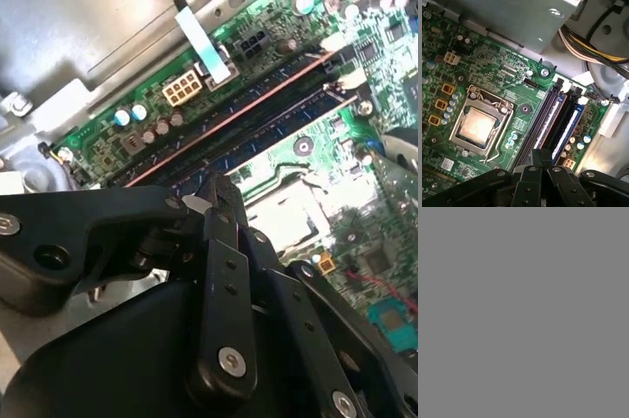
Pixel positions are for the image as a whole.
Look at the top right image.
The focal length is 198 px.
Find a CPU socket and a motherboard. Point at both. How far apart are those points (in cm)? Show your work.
CPU socket: at (479, 126), depth ≈ 20.9 cm
Motherboard: at (424, 81), depth ≈ 19.7 cm
Offset in the image plane ≈ 7.0 cm
Depth offset = 20.9 - 19.7 = 1.2 cm
Total distance = sqrt(offset in the image plane^2 + depth offset^2) = sqrt(7.0^2 + 1.2^2) = 7.1 cm
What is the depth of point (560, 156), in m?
0.206
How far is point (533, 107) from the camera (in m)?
0.212
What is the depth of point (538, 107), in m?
0.210
